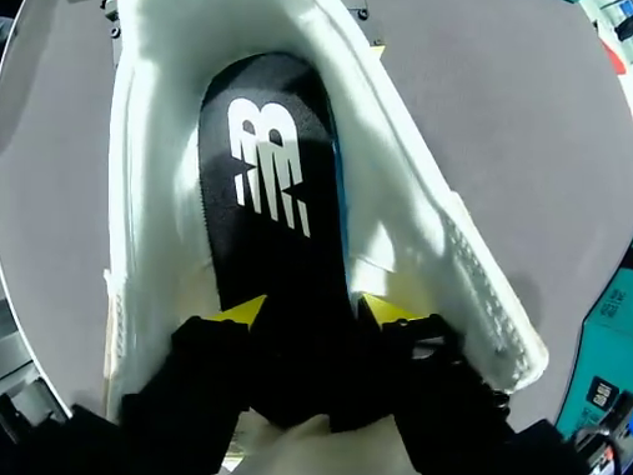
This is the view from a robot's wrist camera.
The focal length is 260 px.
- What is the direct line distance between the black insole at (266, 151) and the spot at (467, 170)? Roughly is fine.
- Roughly 128 millimetres
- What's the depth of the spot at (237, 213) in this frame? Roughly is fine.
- Roughly 107 millimetres
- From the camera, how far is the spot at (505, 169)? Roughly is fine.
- Roughly 150 millimetres
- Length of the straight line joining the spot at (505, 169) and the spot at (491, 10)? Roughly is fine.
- Roughly 160 millimetres
